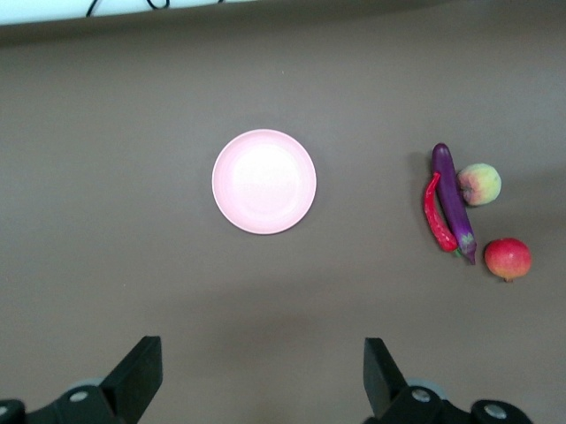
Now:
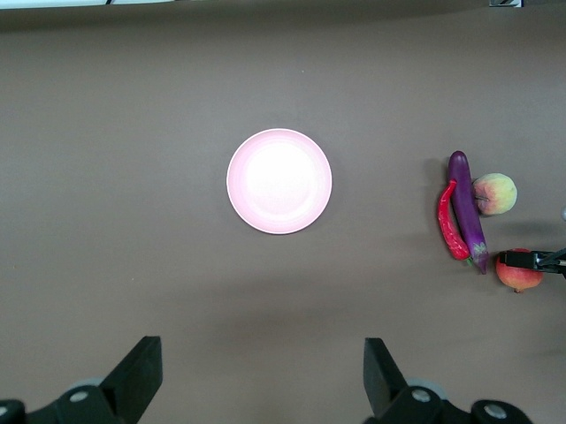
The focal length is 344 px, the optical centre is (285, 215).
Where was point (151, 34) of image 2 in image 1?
[131, 42]
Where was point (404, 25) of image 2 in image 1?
[381, 21]
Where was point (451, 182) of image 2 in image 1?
[435, 174]
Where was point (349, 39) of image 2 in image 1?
[327, 38]
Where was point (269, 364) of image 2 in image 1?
[263, 364]
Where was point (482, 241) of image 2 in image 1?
[469, 232]
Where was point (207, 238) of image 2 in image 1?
[195, 242]
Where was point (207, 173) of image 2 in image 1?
[192, 177]
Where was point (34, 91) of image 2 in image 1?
[17, 103]
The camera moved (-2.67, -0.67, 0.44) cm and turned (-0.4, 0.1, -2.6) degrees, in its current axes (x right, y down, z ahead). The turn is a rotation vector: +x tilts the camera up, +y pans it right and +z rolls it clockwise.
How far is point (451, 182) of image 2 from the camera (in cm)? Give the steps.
In image 1: (435, 174)
Lens distortion: small
Corrected for the turn = (435, 174) rotated by (0.4, -0.1, 2.6) degrees = (436, 178)
Shift in x = 436 − 451 = -15 px
Pixels from centre = 436 − 285 = 151 px
Depth = (focal length × move right − pixels from centre × move ahead) ÷ shift = (344 × (-2.67) − 151 × 0.44) ÷ (-15) = (-918.48 − 66.44) ÷ (-15) = -984.92 ÷ (-15) = 65.7 cm
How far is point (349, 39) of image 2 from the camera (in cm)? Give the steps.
In image 1: (327, 38)
Lens distortion: small
Corrected for the turn = (327, 38) rotated by (0.4, -0.1, 2.6) degrees = (335, 37)
Shift in x = 335 − 349 = -14 px
Pixels from centre = 335 − 285 = 50 px
Depth = (focal length × move right − pixels from centre × move ahead) ÷ shift = (344 × (-2.67) − 50 × 0.44) ÷ (-14) = (-918.48 − 22) ÷ (-14) = -940.48 ÷ (-14) = 67.2 cm
